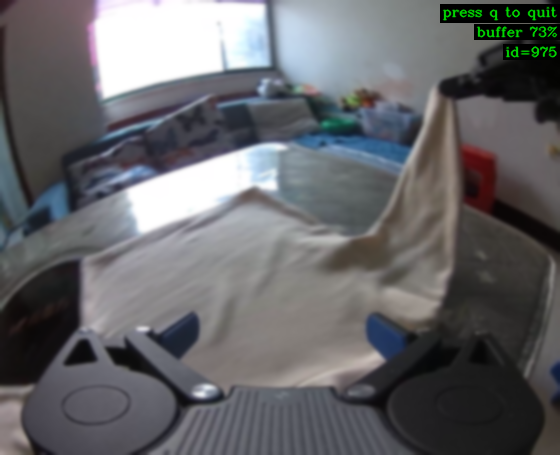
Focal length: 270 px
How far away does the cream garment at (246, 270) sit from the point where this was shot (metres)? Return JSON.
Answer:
{"estimate_m": 0.25}
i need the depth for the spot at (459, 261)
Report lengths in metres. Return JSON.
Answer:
{"estimate_m": 0.24}
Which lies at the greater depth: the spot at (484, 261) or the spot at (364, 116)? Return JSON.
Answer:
{"estimate": "spot at (364, 116)"}
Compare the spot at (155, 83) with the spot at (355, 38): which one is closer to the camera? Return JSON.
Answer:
{"estimate": "spot at (355, 38)"}
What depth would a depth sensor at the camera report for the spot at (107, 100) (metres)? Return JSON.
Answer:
{"estimate_m": 2.04}
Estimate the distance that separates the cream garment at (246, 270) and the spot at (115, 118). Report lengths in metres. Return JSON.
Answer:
{"estimate_m": 2.66}
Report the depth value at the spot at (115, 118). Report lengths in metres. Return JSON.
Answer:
{"estimate_m": 2.10}
